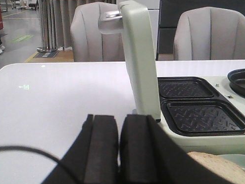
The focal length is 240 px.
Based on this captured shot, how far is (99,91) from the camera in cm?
65.6

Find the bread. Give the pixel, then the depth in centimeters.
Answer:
[225,171], 33.7 centimeters

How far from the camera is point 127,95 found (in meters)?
0.634

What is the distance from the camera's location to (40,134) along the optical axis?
1.545 ft

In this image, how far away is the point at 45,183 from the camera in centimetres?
7.0

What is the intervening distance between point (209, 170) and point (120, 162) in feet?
0.101

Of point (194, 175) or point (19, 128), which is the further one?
point (19, 128)

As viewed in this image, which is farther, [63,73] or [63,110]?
[63,73]

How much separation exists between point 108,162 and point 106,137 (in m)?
0.015

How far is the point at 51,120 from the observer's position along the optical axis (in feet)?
1.688

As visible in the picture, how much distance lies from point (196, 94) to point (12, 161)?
364 mm

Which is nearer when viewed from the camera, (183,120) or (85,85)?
(183,120)

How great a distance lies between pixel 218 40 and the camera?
1.364m

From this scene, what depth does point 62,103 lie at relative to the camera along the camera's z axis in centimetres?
58.8

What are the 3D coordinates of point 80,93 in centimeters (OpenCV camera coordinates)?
(-11.1, 0.3, 64.2)

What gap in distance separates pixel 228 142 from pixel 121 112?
9.47 inches

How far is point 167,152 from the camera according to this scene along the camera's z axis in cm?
8.3

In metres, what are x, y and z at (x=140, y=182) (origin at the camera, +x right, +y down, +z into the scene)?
(0.005, 0.028, 0.078)
